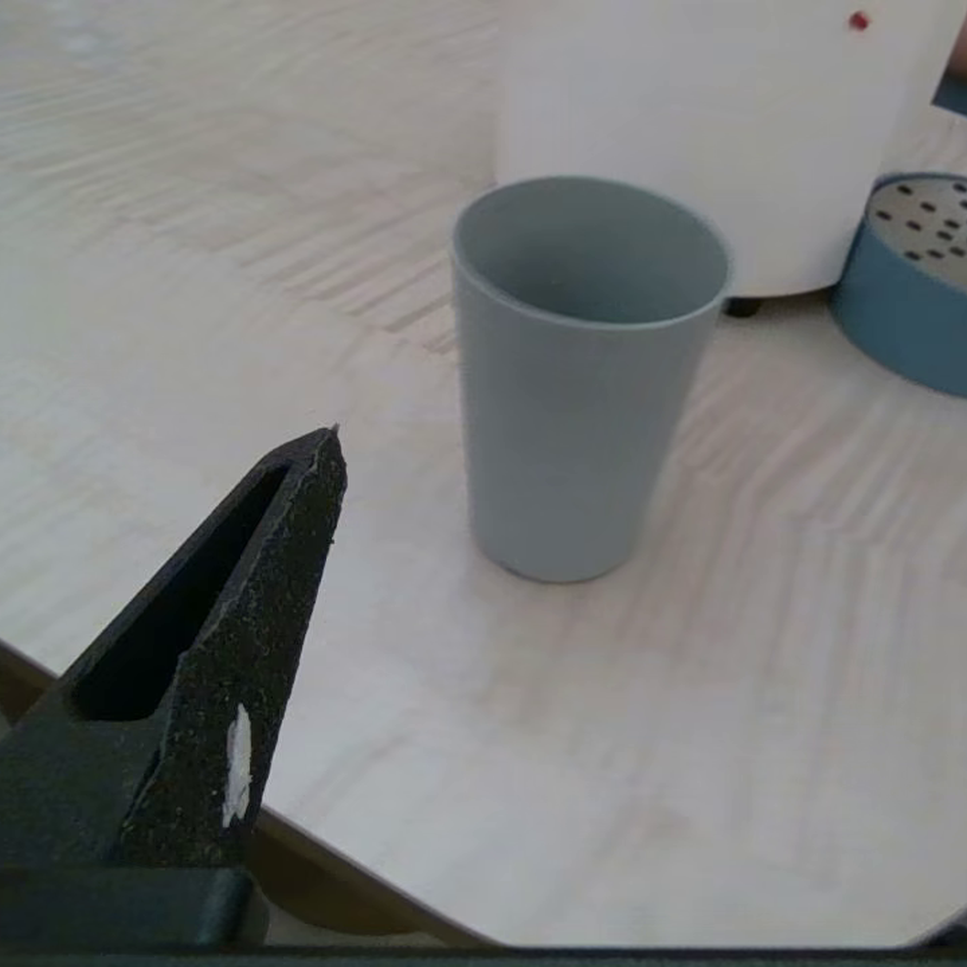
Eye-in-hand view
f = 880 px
gripper aperture needed for the cup @ x=578, y=376 (inches)?
=> Approximately 2.7 in.
The cup @ x=578, y=376: how long (inches)?
=> Approximately 5.1 in.
i need the depth for the cup @ x=578, y=376
In inches, please.
=> Approximately 9.2 in.
